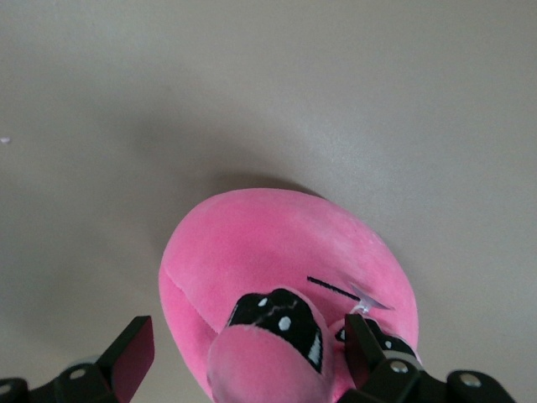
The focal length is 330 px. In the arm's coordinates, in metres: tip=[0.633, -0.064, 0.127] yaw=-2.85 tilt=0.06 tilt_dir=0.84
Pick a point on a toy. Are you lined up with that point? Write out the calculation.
Toy: pixel (265, 269)
Going straight down, the gripper lands at: (249, 321)
Offset right in the image: about 0.007 m
Offset up in the image: about 0.021 m
Image right, in the arm's axes = (cos(yaw), sin(yaw)) = (cos(-2.85), sin(-2.85)) = (-0.958, -0.287)
Image up, in the arm's axes = (-sin(yaw), cos(yaw)) = (0.287, -0.958)
Move = offset right * image right + offset up * image up = 0.007 * (-0.958, -0.287) + 0.021 * (0.287, -0.958) = (-0.001, -0.022) m
New position = tip + move = (0.633, -0.064) + (-0.001, -0.022) = (0.632, -0.086) m
Distance to move = sqrt((-0.001)^2 + (-0.022)^2) = 0.022 m
Lined up (within 0.02 m)? 0.022 >= 0.02, so no
